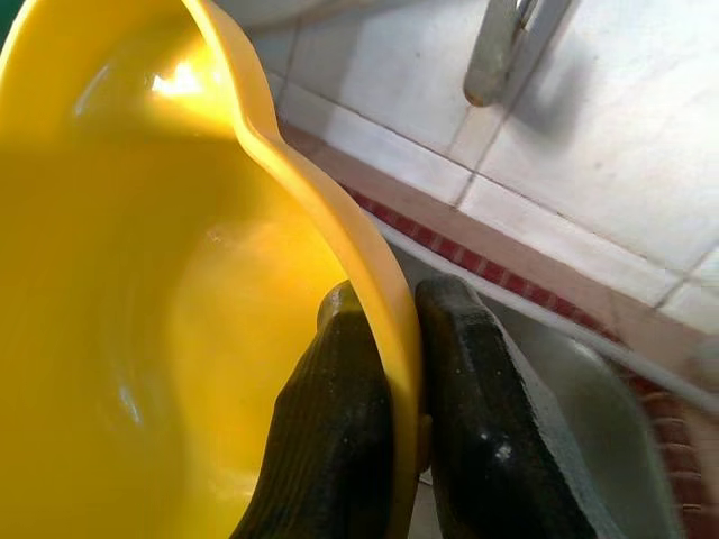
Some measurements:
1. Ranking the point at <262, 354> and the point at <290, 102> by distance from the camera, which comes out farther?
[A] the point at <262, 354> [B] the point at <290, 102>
B
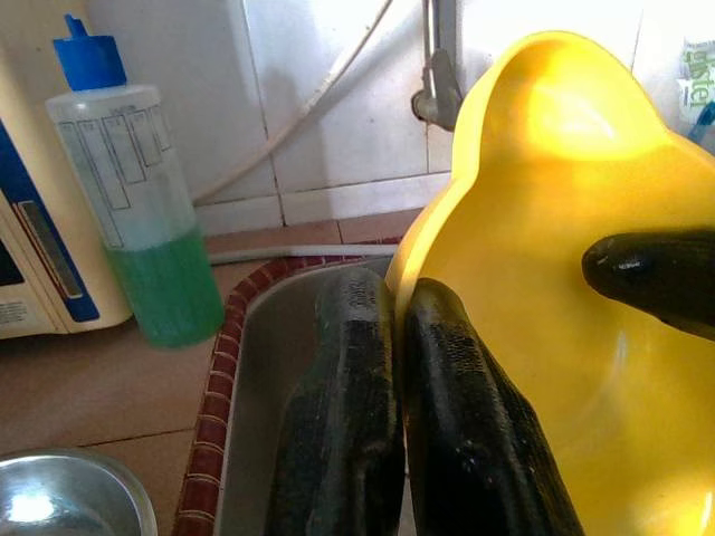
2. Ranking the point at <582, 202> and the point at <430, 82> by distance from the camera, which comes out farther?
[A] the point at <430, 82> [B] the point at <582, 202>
A
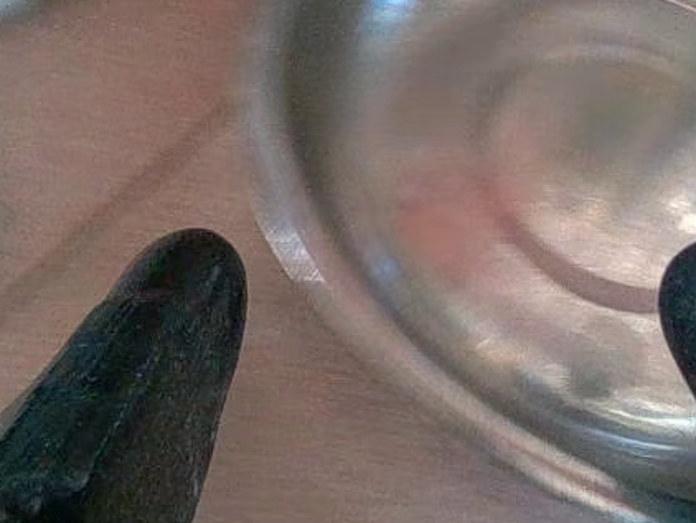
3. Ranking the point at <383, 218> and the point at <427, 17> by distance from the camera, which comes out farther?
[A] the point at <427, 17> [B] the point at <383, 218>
A
